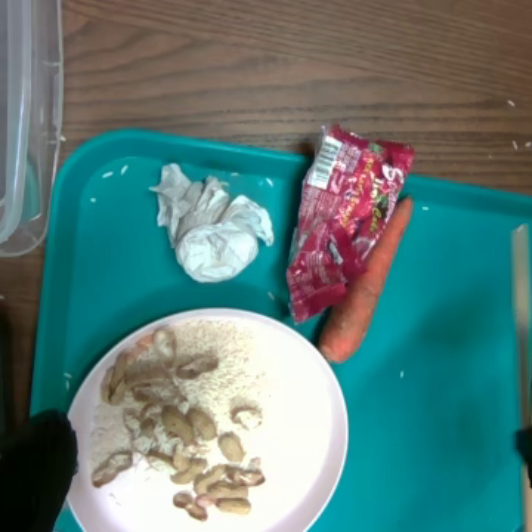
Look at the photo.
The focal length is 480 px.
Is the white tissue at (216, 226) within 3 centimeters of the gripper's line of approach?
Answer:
No
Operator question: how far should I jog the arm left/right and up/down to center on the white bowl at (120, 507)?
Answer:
12.1 centimeters to the left and 21.1 centimeters down
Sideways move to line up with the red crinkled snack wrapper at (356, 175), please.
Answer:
3.5 centimeters to the right
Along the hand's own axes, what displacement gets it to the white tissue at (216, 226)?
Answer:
5.4 centimeters to the left, 3.6 centimeters down and 20.7 centimeters forward
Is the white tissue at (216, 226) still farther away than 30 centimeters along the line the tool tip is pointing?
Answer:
No
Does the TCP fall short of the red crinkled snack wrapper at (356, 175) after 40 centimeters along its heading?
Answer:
No
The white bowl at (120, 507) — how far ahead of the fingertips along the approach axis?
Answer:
14.3 centimeters
